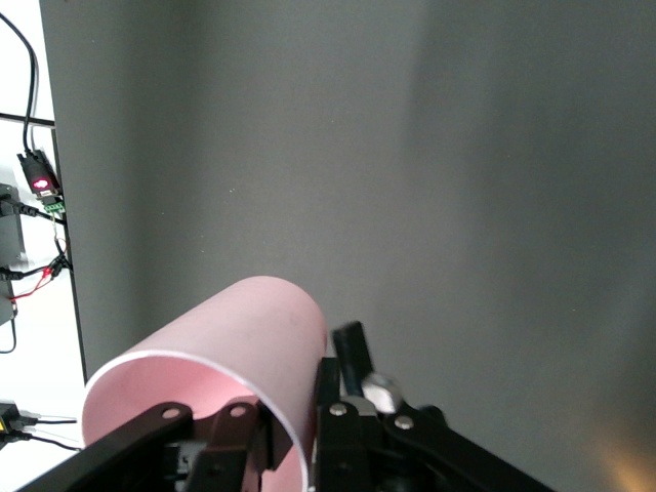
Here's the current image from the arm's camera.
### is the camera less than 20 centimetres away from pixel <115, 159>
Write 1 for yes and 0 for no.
0

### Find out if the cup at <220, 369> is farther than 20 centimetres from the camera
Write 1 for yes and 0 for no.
0

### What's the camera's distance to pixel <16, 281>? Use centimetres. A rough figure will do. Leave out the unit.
62

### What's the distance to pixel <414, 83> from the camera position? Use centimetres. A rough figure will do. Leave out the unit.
45

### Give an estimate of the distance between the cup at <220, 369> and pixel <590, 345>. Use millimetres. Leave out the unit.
585

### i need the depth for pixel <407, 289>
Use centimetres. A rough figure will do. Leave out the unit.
55

